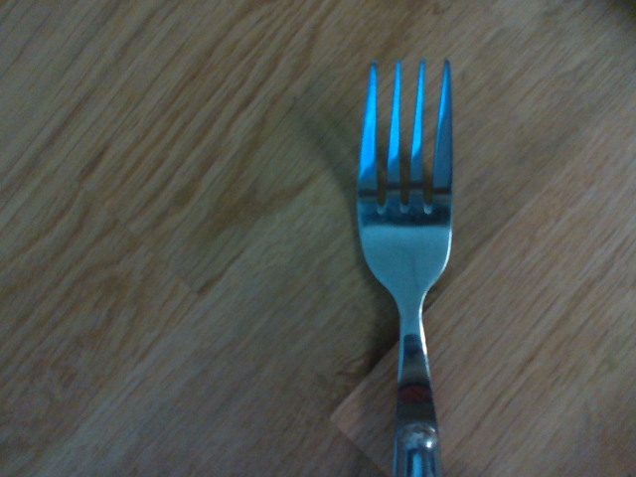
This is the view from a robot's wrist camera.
Query: Straight-line distance, the point at x=241, y=266 to the fork at x=406, y=238? Tell me briefly.
Result: The distance is about 4.8 centimetres.
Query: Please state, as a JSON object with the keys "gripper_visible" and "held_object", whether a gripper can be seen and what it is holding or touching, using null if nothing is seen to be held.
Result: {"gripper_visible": false, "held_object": null}
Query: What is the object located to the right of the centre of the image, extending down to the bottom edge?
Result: A metal fork
Query: How far into the scene is the fork at x=406, y=238, counting from the camera? Tell me briefly.
Result: Close to 16.9 centimetres.
Query: Would the point at x=241, y=266 be more than 10 centimetres from the camera in this shot?
Result: yep
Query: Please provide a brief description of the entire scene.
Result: A shiny metal fork with four tines lies on a brown wood-grain surface, with its tines pointing toward the top of the image. Its handle extends past the bottom edge of the view, and the tines have a bluish sheen. No other separate objects are visible on the surface.
